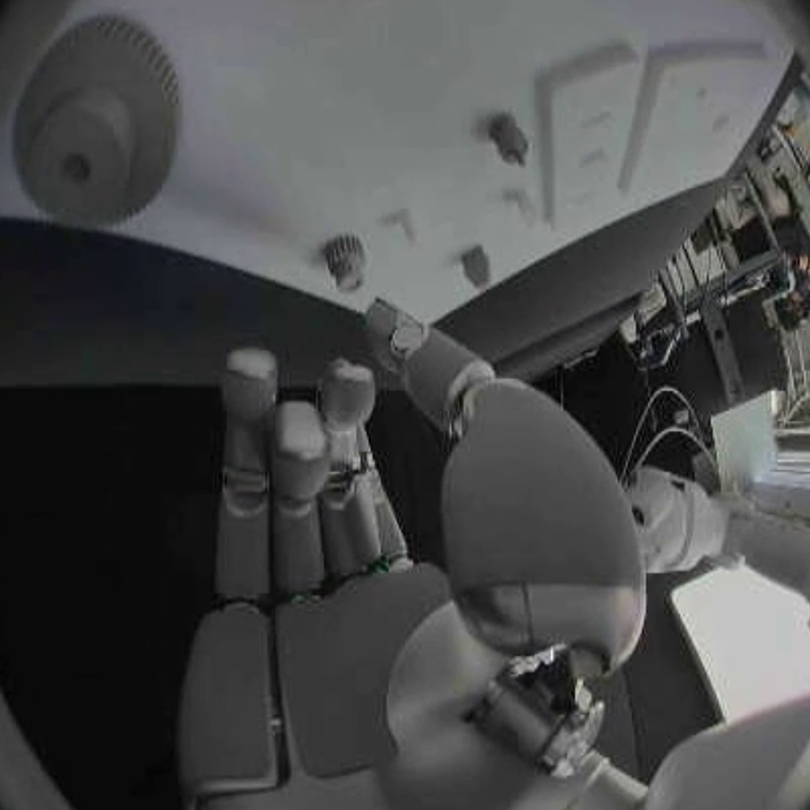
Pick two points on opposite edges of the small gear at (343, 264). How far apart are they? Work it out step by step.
Real size: about 2.1 cm
Edges: (329, 272), (365, 254)
Size in pixels = sqrt((365 - 329)^2 + (272 - 254)^2) = 40 px
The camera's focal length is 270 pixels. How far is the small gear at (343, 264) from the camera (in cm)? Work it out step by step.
Depth = focal length * real size / size in pixels = 270 * 2.1 / 40 = 14.2 cm
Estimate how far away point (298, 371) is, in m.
0.283
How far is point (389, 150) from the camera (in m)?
0.098
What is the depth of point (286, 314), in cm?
18.4
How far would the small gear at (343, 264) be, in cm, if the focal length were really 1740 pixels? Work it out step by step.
Depth = focal length * real size / size in pixels = 1740 * 2.1 / 40 = 91.3 cm
